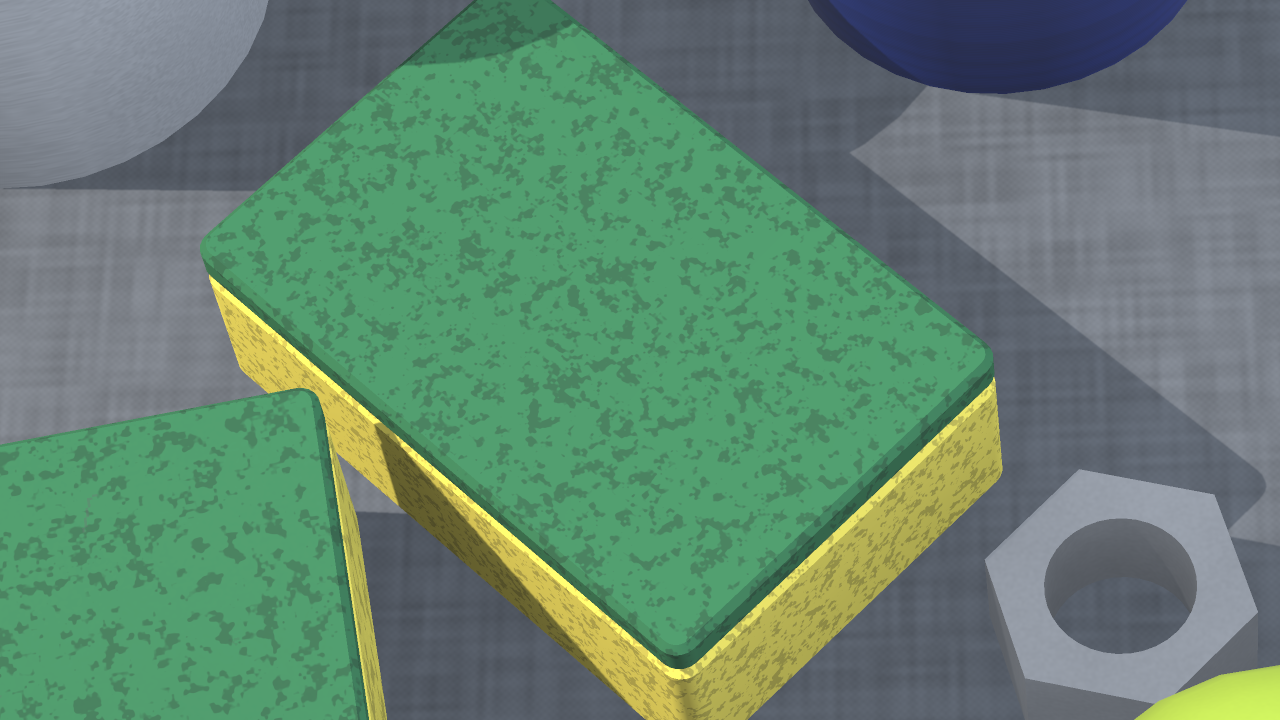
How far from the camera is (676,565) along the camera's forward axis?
65.2cm

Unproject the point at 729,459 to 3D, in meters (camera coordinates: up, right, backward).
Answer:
(-0.013, 0.012, -0.660)

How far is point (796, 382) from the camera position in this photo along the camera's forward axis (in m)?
0.664

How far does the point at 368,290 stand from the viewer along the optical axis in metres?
0.678

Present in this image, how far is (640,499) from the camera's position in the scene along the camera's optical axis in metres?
0.658

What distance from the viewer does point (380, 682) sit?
68.2cm

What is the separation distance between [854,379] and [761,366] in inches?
0.50

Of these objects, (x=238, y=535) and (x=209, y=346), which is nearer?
(x=238, y=535)

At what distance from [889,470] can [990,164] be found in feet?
0.245

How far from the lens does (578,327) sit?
0.672m

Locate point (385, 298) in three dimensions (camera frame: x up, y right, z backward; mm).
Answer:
(8, -34, -677)

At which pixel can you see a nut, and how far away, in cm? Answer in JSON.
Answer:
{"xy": [1107, 546], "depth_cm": 67.5}

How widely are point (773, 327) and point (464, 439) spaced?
0.044m

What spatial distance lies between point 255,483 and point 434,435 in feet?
0.081

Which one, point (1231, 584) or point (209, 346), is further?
point (209, 346)

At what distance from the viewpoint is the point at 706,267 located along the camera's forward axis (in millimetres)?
675

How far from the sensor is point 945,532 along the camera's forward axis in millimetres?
689
